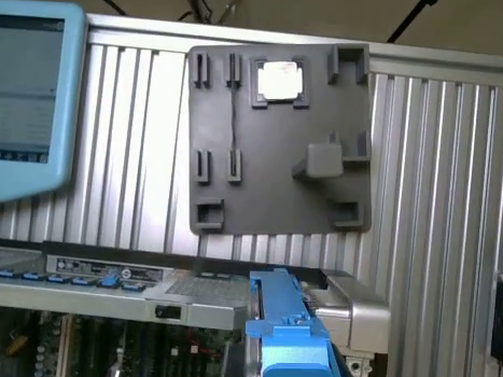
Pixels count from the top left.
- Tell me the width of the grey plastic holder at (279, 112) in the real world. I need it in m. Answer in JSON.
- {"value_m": 0.20}
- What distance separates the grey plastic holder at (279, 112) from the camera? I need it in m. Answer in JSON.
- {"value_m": 0.49}
